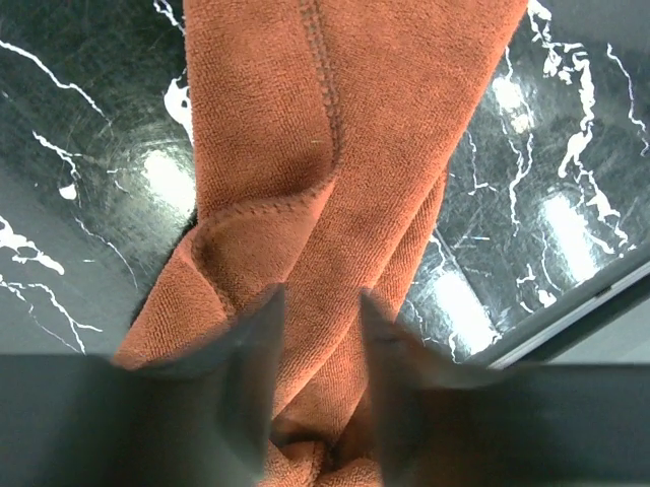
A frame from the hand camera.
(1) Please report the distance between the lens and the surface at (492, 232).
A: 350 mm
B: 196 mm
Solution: B: 196 mm
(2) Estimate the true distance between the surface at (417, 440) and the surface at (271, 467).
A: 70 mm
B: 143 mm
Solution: B: 143 mm
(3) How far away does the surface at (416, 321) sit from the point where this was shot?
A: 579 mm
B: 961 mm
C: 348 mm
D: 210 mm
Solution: D: 210 mm
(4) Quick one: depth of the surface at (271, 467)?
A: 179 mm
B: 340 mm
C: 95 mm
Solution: A: 179 mm
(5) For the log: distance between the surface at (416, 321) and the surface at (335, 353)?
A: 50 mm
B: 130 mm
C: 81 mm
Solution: A: 50 mm
